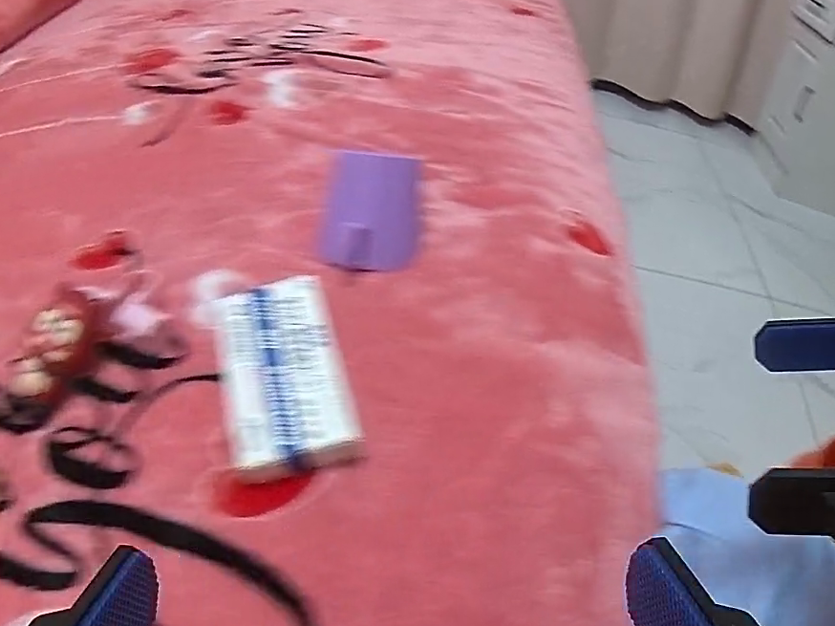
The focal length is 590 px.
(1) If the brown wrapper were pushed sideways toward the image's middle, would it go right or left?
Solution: right
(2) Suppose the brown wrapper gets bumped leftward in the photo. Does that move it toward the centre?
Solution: no
